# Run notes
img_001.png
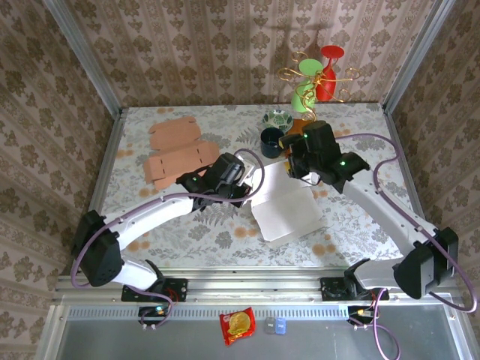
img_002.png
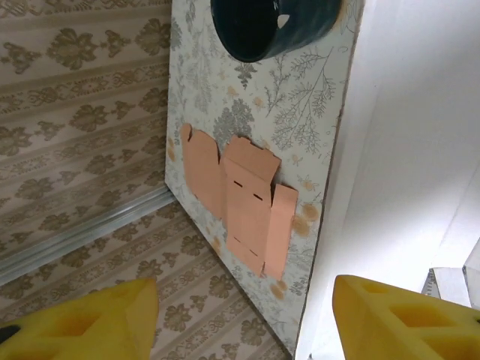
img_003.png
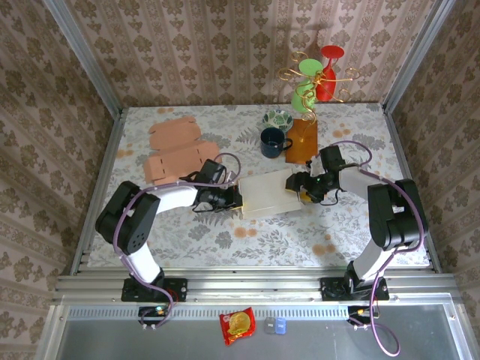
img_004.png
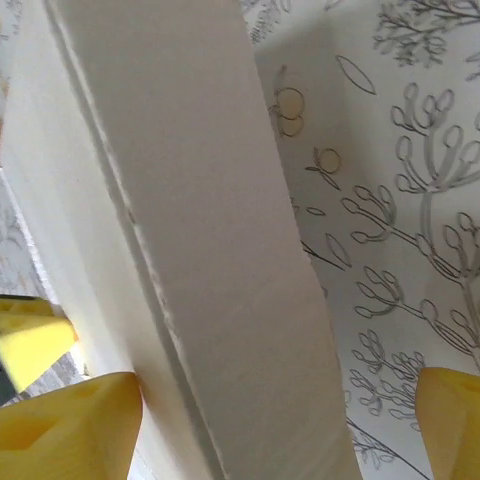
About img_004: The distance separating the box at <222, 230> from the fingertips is 1.8in.
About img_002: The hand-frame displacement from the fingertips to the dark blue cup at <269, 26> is 1.1in right, 3.5in up and 10.4in forward.
